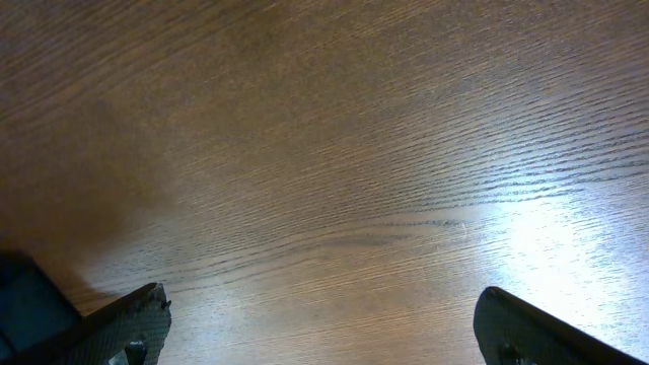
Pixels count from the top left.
Input: Is the point at x=222, y=290 nearer to the camera than the point at x=20, y=58, or the other way round?
Output: the point at x=20, y=58
Input: From where the camera stands, is the point at x=508, y=347 or the point at x=385, y=187 closer?
Output: the point at x=508, y=347
Input: Pick the farther one: the point at x=510, y=237 or the point at x=587, y=88.
Output: the point at x=510, y=237
